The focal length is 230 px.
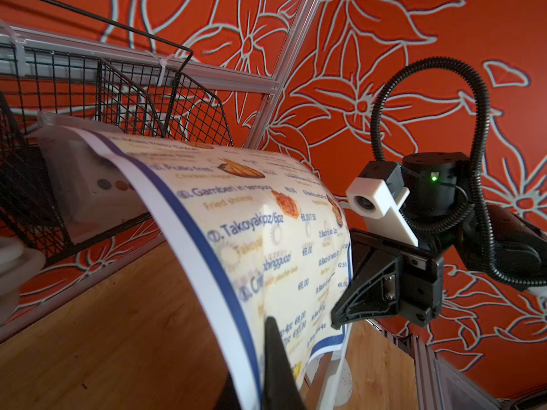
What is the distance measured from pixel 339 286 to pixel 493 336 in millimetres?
722

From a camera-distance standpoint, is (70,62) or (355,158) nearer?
(70,62)

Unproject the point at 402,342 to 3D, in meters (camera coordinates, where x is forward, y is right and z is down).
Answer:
(0.743, 0.398, 0.396)

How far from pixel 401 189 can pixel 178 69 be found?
0.327 metres

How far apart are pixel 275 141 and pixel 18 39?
60.1 centimetres

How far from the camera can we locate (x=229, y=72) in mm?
455

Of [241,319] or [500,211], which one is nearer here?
[241,319]

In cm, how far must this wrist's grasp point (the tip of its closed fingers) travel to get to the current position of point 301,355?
2.8

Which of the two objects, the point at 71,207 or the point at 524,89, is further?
the point at 524,89

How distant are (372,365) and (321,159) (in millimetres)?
521

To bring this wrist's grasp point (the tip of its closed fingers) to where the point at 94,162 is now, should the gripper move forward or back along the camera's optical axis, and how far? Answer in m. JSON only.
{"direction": "forward", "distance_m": 0.112}

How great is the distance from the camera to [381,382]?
1.887 ft

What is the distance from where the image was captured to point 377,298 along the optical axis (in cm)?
26.3

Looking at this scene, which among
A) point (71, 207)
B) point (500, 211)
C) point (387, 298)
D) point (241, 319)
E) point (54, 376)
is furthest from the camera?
point (54, 376)

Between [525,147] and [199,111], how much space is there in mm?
682

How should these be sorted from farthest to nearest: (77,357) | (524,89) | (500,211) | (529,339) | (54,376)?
(529,339) > (524,89) > (77,357) > (54,376) > (500,211)

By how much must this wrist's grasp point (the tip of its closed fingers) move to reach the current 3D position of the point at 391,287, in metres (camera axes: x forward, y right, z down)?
(0.162, 0.131, 0.036)

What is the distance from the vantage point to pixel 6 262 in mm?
106

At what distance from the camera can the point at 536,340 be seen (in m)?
0.618

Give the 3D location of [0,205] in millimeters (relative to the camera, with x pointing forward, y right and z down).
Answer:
(190, -239, 0)

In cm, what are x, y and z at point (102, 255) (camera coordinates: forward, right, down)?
(45.7, -35.0, 9.5)

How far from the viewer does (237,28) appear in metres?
0.423

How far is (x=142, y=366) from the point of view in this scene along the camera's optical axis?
1.257 ft

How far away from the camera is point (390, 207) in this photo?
23.8 cm

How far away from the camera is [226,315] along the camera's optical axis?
57 millimetres

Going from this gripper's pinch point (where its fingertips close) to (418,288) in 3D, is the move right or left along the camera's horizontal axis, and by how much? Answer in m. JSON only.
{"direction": "right", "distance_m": 0.158}

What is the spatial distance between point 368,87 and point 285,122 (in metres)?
0.233
